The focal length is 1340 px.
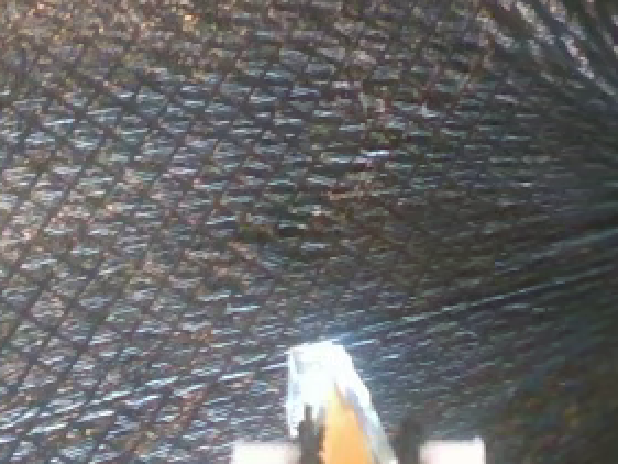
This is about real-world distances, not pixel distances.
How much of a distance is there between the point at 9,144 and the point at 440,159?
12.4 centimetres

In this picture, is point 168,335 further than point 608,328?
No

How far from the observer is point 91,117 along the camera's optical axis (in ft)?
1.216

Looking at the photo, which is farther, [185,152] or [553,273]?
[553,273]

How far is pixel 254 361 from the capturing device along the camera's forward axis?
377mm

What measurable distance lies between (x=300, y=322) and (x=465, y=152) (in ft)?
0.238

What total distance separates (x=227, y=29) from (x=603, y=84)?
0.399 ft

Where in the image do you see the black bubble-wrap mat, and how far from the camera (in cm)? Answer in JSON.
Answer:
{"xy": [91, 102], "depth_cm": 37.1}

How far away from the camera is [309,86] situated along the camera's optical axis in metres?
0.388

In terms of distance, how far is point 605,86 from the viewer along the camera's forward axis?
0.417 meters

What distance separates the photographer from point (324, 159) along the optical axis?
15.28 inches

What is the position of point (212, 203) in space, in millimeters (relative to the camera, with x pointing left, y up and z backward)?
(27, 8, -378)

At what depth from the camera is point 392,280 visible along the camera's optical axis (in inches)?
15.37

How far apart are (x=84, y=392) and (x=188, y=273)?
1.66 inches

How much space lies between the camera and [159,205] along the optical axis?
374 millimetres

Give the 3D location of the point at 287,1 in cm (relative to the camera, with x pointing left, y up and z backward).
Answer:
(0.6, 6.7, -38.8)

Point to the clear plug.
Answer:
(330, 388)

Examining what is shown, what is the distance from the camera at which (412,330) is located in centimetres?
39.1
